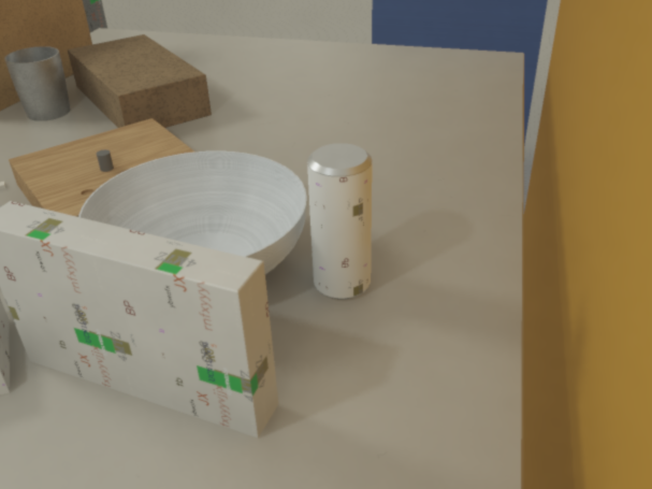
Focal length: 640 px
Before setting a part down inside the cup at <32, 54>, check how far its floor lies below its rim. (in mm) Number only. 81
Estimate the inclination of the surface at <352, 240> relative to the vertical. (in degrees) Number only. 0
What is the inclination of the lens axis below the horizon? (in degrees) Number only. 35
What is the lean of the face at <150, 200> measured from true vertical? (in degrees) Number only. 38
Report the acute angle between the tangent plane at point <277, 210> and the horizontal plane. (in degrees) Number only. 45
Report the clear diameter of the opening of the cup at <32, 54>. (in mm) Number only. 66
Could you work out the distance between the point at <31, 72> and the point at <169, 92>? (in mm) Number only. 189
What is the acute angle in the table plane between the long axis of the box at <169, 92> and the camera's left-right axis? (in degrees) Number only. 56
